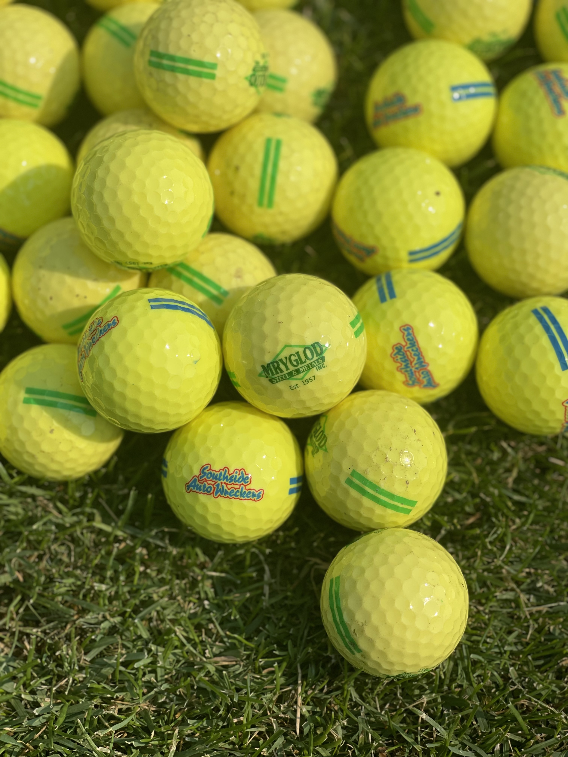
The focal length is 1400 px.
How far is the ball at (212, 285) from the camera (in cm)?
44.7
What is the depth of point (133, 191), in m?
0.399
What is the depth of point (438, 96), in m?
0.438
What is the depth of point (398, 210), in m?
0.428
